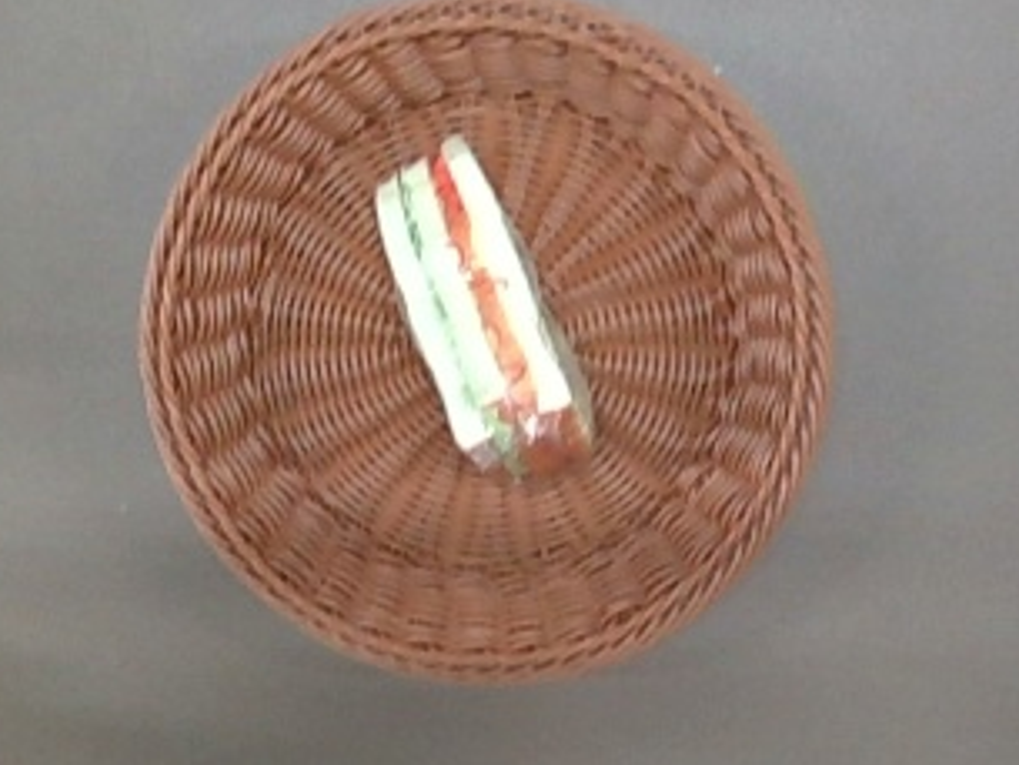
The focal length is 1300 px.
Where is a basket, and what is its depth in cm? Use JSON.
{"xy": [232, 455], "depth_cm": 58.1}
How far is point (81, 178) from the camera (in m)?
0.592
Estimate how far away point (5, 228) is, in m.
0.596
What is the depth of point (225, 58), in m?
0.582
